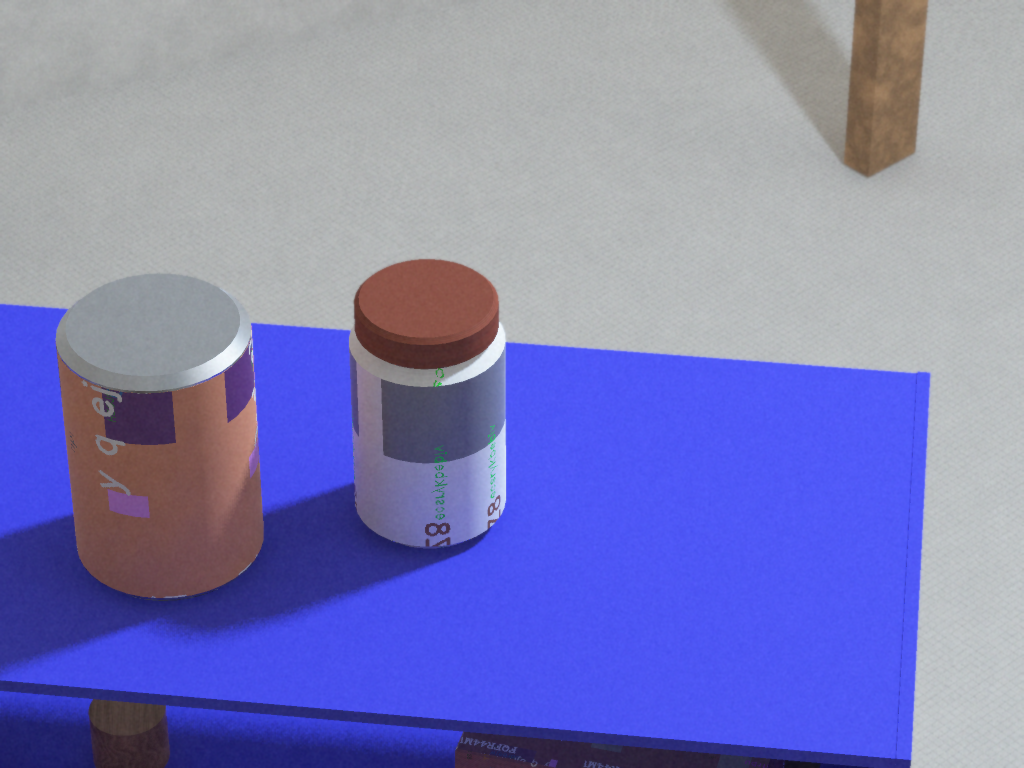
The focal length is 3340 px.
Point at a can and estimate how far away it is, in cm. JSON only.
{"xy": [161, 435], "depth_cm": 125.1}
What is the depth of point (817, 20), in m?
4.36
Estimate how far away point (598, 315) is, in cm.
384.2
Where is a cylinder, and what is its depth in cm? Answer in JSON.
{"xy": [128, 734], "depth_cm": 145.3}
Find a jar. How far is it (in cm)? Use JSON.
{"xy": [428, 403], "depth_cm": 127.9}
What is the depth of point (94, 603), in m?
1.30
